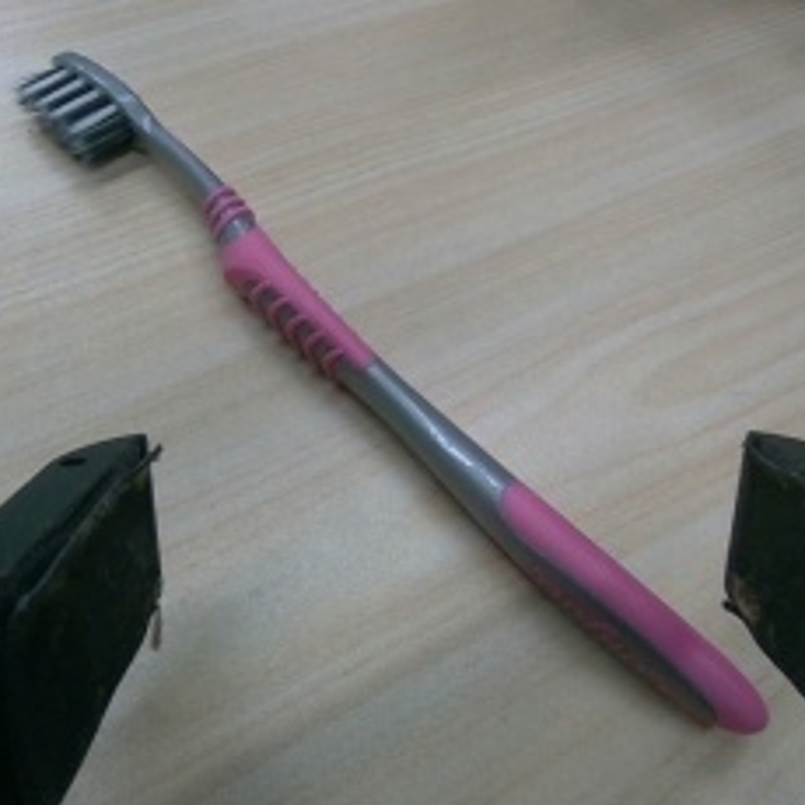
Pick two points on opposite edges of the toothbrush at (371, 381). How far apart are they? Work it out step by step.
True span: about 18.1 cm
Edge pixels: (46, 71), (737, 730)
Apparent span = sqrt((737 - 46)^2 + (730 - 71)^2) = 955 px
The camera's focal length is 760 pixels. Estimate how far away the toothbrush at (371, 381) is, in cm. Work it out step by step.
Depth = focal length * true span / apparent span = 760 * 18.1 / 955 = 14.4 cm
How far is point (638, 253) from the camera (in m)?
0.16
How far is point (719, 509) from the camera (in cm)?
13.6
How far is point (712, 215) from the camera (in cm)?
17.1
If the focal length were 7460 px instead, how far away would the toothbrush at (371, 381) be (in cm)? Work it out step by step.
Depth = focal length * true span / apparent span = 7460 * 18.1 / 955 = 141.4 cm
